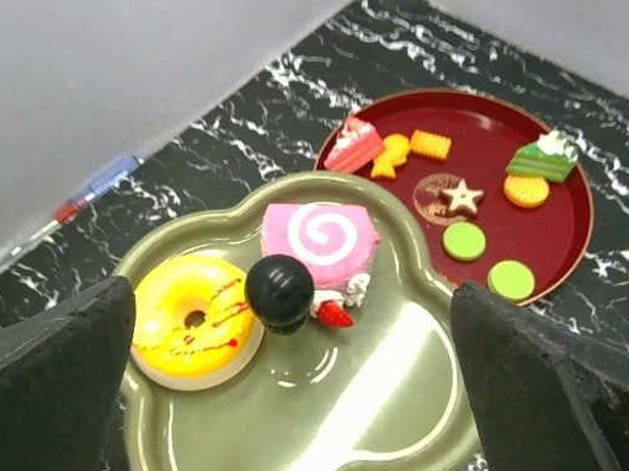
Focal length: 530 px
If I slice the image with a vertical cut through the gripper, which piece, left or right, would not contain the yellow doughnut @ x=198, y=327? Answer: right
If the gripper moved sideways into the yellow doughnut, which side of the gripper, right or left, would trail behind the contact, as the camera sees it? Answer: right
